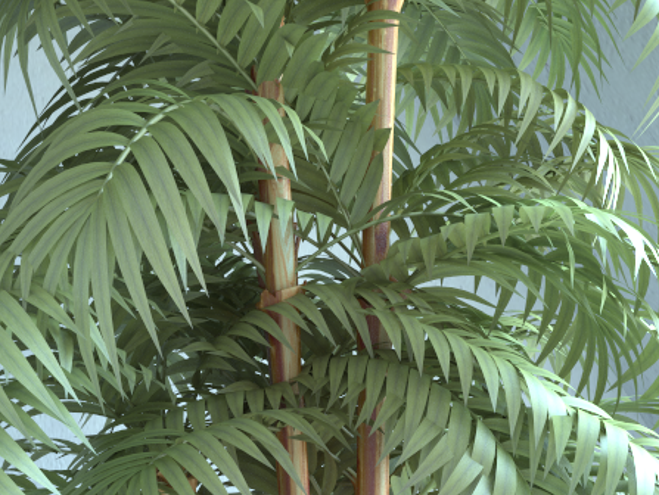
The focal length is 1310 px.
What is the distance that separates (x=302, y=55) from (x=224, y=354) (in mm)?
236

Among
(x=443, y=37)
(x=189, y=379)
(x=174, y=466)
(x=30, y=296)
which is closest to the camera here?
(x=30, y=296)

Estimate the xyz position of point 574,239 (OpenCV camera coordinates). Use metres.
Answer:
(0.20, -0.01, 1.04)

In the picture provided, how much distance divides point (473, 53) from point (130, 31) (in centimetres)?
50

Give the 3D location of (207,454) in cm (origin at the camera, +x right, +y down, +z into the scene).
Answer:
(-8, 14, 87)

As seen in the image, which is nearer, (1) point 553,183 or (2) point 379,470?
(2) point 379,470

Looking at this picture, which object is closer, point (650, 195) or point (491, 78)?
point (491, 78)

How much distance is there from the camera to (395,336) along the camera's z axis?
942 millimetres

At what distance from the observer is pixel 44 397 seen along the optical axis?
0.73 metres

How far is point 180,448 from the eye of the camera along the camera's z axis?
880 millimetres

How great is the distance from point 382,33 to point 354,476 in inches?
14.7

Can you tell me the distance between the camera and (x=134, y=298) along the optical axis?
783 mm

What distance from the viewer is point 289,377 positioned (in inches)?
40.7

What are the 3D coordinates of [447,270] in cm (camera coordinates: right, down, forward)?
(10, 2, 109)

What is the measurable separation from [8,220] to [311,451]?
0.35 metres

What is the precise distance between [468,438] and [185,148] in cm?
27

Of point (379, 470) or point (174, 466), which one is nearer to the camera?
point (174, 466)

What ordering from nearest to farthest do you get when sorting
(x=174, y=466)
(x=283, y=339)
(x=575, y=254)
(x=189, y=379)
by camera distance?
(x=174, y=466) < (x=283, y=339) < (x=575, y=254) < (x=189, y=379)

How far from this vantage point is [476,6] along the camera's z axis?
4.03 feet

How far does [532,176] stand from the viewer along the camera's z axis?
119 cm

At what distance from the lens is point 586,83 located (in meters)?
2.16

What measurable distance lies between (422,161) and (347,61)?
178mm

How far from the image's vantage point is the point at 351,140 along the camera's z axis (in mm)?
1056
